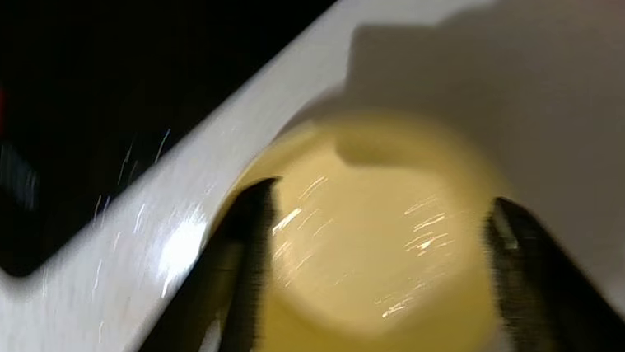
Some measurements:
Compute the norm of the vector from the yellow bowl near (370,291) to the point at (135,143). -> That's roughly 0.131 metres.
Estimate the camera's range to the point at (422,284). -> 0.253 metres from the camera.
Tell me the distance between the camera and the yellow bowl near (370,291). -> Close to 0.257 metres.
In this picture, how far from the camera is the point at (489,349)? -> Depth: 0.272 metres.
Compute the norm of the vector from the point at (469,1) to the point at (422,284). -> It comes to 0.132 metres.
